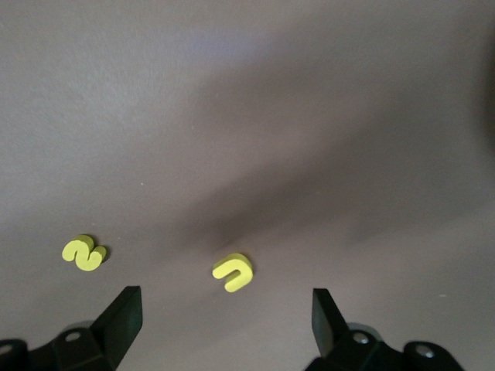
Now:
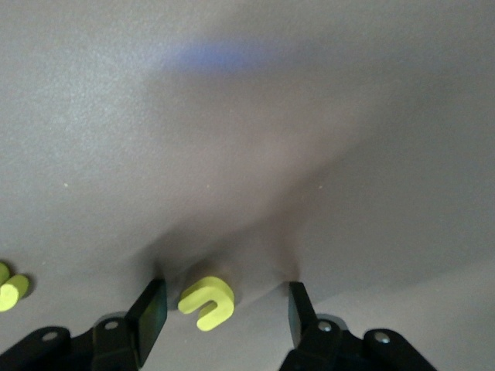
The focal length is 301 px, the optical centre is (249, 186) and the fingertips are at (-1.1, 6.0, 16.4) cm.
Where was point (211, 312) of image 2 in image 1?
[235, 278]
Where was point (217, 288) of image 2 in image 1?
[241, 260]
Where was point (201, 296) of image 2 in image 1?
[229, 266]
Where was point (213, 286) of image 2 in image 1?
[239, 259]
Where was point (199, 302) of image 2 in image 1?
[228, 271]
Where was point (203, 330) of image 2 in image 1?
[229, 291]
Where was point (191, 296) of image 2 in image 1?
[222, 266]
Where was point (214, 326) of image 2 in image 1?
[238, 288]
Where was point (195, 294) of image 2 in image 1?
[225, 264]
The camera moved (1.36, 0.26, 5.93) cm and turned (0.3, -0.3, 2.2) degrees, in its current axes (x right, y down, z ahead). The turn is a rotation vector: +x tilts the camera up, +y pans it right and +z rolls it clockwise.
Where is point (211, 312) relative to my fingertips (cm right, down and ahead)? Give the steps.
In image 1: (235, 278)
Lens distortion: small
Without the rotation = (235, 278) rotated by (-0.3, 0.3, -2.2) degrees = (240, 280)
Disparity in y = 280 − 312 = -32 px
Pixels from centre = 280 − 186 = 94 px
Depth = (focal length × move down − pixels from centre × move ahead) / disparity = (301 × 0.26 − 94 × 5.93) / (-32) = (78.26 − 557.42) / (-32) = -479.16 / (-32) = 15.0 cm
Right of the camera = (x − centre x) × depth / focal length = (211 − 249) × 15.0 / 301 = -1.9 cm
Down from the camera = (y − centre y) × depth / focal length = (312 − 186) × 15.0 / 301 = 6.3 cm
From the fingertips = (right, down, depth) − fingertips = (-1.9, 6.3, 15.0) − (-1.1, 6.0, 16.4) = (-0.8, 0.3, -1.4) cm
Would closing now pinch that exact spot? yes
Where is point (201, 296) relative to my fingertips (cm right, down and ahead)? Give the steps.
In image 1: (229, 266)
Lens distortion: small
Without the rotation = (229, 266) rotated by (-0.3, 0.3, -2.2) degrees = (234, 268)
Disparity in x = 234 − 201 = 33 px
Pixels from centre = 234 − 249 = -15 px
Depth = (focal length × move right − pixels from centre × move ahead) / disparity = (301 × 1.36 − (-15) × 5.93) / 33 = (409.36 − (-88.95)) / 33 = 498.31 / 33 = 15.1 cm
Right of the camera = (x − centre x) × depth / focal length = (201 − 249) × 15.1 / 301 = -2.4 cm
Down from the camera = (y − centre y) × depth / focal length = (296 − 186) × 15.1 / 301 = 5.5 cm
From the fingertips = (right, down, depth) − fingertips = (-2.4, 5.5, 15.1) − (-1.1, 6.0, 16.4) = (-1.3, -0.5, -1.3) cm
Would closing now pinch that exact spot? yes
